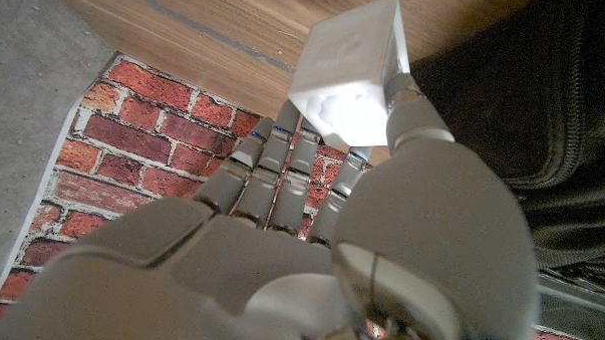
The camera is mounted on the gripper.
Relative to the camera, is the surface at column 310, row 53 nearer than the surface at column 414, row 73?
Yes.
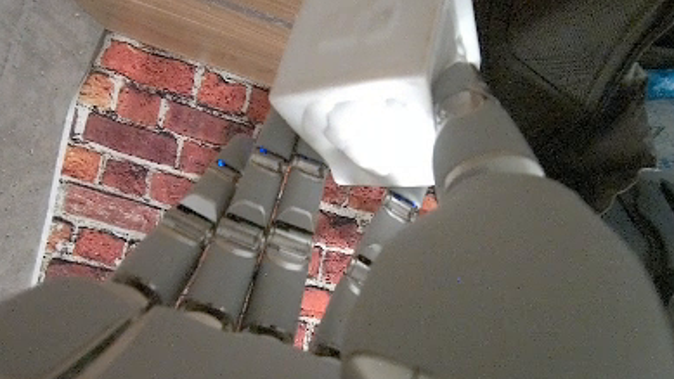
Relative to the camera, is the surface at column 234, row 70 nearer than the surface at column 633, row 49?
No.
